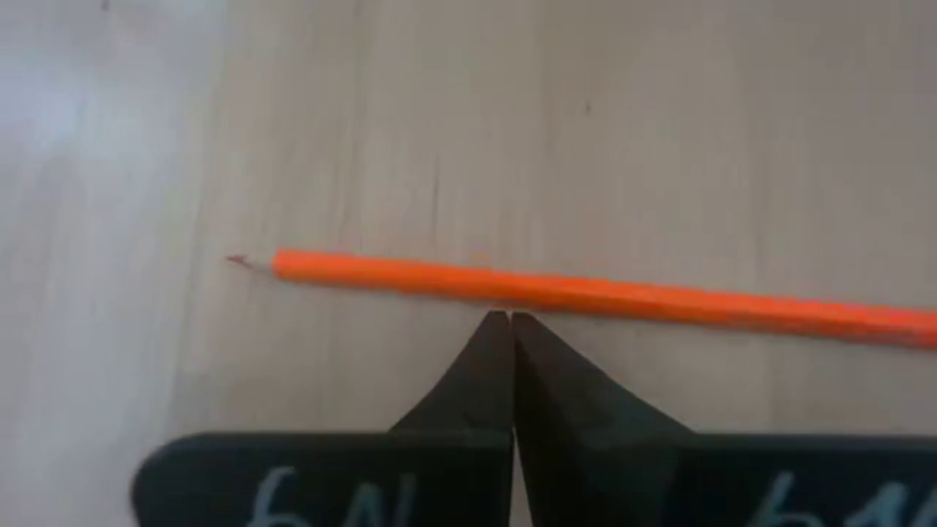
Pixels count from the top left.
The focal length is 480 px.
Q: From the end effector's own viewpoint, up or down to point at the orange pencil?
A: Up
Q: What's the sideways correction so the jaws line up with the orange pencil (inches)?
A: Right: 0.3 in
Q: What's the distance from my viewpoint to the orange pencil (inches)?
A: Around 3.9 in
